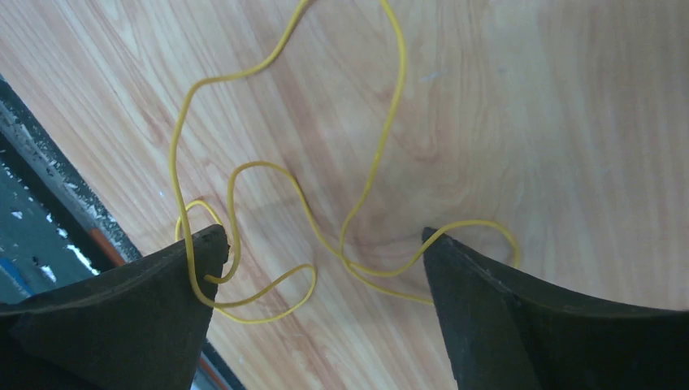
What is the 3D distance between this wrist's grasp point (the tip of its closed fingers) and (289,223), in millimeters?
23

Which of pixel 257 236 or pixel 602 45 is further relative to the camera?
pixel 257 236

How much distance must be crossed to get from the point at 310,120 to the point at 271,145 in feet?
0.068

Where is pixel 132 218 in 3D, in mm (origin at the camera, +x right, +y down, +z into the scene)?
(-111, 14, 183)

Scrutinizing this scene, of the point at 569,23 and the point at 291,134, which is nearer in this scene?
the point at 569,23

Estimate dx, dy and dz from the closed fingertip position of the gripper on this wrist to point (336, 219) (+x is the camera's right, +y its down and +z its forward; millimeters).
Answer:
(4, -6, 8)

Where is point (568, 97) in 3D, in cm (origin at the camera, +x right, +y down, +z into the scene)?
(7.6, -3.2, 11.5)

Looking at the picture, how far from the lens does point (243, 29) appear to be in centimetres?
12.7

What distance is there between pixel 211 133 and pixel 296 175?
41 mm

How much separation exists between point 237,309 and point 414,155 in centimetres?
13.5

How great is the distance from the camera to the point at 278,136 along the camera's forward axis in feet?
0.472

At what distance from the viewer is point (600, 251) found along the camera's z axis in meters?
0.138

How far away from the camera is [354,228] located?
15.7 cm

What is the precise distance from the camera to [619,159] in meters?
0.121

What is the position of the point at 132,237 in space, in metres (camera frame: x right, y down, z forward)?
(-0.115, 0.024, 0.190)

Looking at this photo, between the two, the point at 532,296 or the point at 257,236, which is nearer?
the point at 532,296

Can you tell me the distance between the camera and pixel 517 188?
0.133 meters

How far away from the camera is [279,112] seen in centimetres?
13.9

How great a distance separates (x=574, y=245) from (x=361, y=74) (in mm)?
108

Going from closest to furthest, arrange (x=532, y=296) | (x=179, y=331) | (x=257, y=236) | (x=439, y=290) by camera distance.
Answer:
(x=532, y=296) → (x=179, y=331) → (x=439, y=290) → (x=257, y=236)

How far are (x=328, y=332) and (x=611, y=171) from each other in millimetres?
150

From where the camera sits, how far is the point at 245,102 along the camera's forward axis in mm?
140

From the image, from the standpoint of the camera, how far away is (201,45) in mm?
133

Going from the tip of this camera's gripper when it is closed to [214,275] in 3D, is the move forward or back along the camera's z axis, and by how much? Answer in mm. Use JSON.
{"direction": "back", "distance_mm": 21}

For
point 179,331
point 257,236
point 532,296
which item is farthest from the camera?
point 257,236

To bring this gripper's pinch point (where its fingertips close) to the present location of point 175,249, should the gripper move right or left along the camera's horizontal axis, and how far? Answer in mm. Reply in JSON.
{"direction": "left", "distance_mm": 49}

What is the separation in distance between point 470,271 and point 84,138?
18.0 cm
